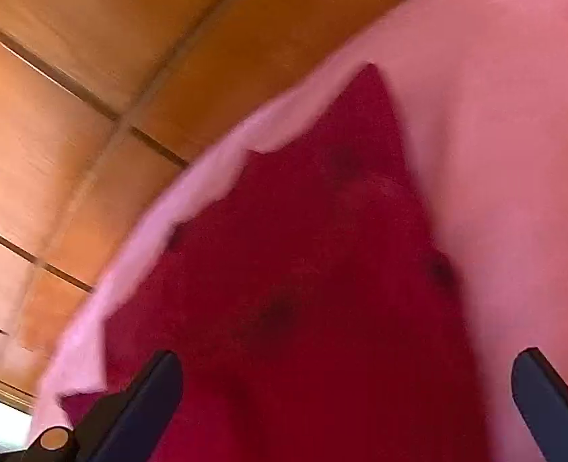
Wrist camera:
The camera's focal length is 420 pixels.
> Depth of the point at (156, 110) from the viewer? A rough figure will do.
54 cm
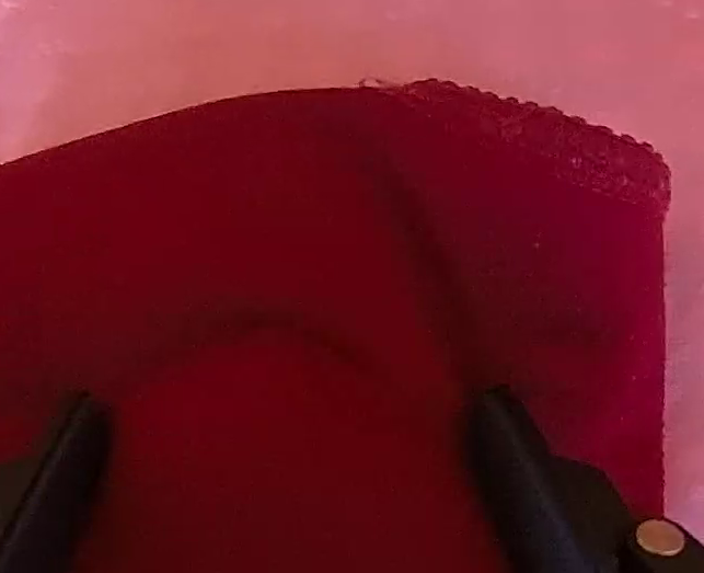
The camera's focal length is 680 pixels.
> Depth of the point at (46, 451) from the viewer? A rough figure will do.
10 cm
